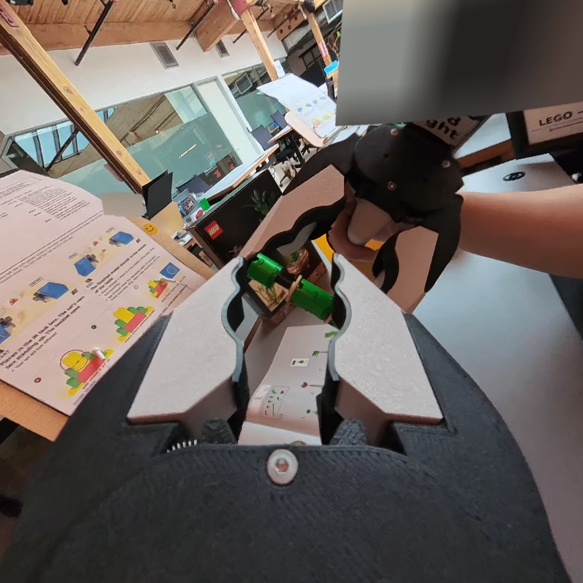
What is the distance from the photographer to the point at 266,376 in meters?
0.480

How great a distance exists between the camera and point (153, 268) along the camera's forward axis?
0.477m

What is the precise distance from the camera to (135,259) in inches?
18.22

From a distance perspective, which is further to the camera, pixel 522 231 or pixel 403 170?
pixel 522 231

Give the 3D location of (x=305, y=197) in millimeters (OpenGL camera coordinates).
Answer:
(9, 61, -168)

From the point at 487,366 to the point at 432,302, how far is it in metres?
0.125

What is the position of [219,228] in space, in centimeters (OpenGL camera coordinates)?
(-12.9, 11.5, -47.0)

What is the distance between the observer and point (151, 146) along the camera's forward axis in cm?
452.3

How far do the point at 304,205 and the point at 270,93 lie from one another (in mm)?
1471

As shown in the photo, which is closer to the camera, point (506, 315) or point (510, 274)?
point (506, 315)

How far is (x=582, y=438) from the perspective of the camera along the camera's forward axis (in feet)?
0.771

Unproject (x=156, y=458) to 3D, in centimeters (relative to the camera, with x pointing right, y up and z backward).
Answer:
(-2.6, -3.2, -5.3)

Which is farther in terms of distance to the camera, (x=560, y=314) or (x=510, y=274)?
(x=510, y=274)

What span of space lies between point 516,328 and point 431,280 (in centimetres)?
25.6

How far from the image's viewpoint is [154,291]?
1.523 feet

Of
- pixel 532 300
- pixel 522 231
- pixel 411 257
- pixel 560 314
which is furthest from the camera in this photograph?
pixel 532 300

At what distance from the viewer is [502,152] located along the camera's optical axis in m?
0.630

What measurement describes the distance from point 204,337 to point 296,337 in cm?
44.0

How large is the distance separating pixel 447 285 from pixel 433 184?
0.997 ft

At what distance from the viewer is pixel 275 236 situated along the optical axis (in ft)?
0.529

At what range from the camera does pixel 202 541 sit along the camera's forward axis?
0.043 metres

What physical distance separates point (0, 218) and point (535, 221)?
2.245 ft

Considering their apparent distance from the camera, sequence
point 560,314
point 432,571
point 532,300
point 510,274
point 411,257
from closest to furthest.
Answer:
point 432,571 < point 411,257 < point 560,314 < point 532,300 < point 510,274
